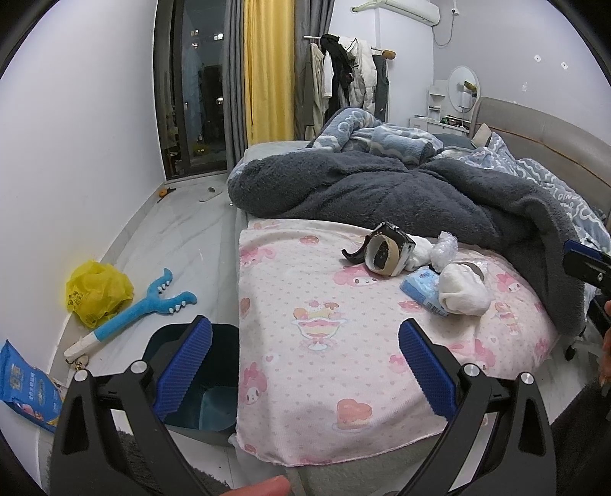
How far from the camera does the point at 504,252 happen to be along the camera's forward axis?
34.3 cm

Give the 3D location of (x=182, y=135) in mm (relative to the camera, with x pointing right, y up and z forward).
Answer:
(-1208, 1179, 1905)

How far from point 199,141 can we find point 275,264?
2.33 meters

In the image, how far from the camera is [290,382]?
194mm

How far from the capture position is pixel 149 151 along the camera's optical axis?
63.81 inches

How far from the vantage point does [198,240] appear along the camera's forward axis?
121.7 centimetres

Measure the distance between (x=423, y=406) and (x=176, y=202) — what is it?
201.1 centimetres

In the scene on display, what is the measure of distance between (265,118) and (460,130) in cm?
175.0

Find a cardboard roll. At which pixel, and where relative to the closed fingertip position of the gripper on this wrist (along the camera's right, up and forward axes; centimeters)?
(388, 254), offset (11.2, 3.4, 16.9)

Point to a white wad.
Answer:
[462, 294]

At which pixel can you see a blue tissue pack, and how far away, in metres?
(424, 288), 0.245 metres

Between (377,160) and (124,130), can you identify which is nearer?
(377,160)

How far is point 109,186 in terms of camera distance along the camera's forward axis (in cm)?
103.0

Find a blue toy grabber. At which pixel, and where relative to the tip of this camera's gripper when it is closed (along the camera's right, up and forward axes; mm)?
[141,309], offset (-636, -186, 614)

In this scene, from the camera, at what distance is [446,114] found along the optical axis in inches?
72.86

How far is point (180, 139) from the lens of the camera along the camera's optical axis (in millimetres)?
1923

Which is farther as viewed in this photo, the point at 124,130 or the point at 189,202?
the point at 189,202

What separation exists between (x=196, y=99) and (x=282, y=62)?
3.084 ft

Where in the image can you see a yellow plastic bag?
(97, 292)

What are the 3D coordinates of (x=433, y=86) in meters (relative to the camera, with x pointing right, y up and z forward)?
(1.463, 1.890, 1.852)

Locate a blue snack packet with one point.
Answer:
[27, 385]

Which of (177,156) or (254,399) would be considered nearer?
(254,399)

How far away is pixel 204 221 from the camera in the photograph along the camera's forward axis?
1406mm
